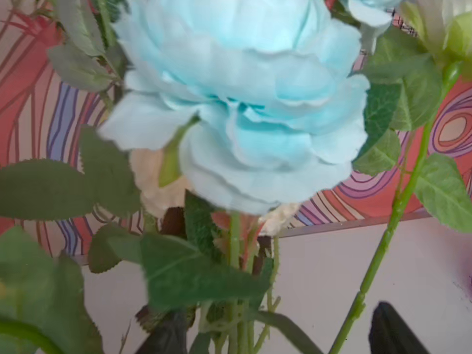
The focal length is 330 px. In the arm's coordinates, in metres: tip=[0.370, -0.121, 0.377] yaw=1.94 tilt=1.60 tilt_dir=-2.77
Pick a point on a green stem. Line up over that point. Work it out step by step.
Green stem: at (451, 73)
Spot straight below the gripper: below the image
Offset right in the image: about 0.091 m
Offset up in the image: about 0.112 m
Image right, in the arm's axes = (cos(yaw), sin(yaw)) = (cos(1.94), sin(1.94)) = (-0.361, 0.933)
Image up, in the arm's axes = (-sin(yaw), cos(yaw)) = (-0.933, -0.361)
Move = offset right * image right + offset up * image up = 0.091 * (-0.361, 0.933) + 0.112 * (-0.933, -0.361) = (-0.137, 0.044) m
Goal = tip + move = (0.370, -0.121) + (-0.137, 0.044) = (0.233, -0.077) m
Length of the move = sqrt((-0.137)^2 + 0.044^2) = 0.144 m
Lined up already (within 0.02 m)? 0.144 >= 0.02, so no
